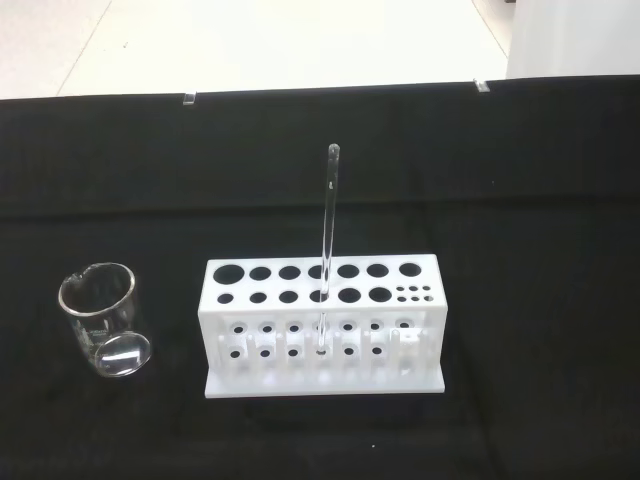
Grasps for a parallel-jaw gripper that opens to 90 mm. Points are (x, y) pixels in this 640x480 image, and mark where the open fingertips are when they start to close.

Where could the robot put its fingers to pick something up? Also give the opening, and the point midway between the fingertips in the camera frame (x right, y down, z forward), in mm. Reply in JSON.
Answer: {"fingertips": [[298, 184], [353, 164]], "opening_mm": 52, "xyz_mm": [3, -53, 490]}

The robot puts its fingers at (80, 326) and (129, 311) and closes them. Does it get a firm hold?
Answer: No

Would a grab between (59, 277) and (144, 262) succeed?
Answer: No

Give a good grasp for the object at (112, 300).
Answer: [[54, 325], [150, 290]]

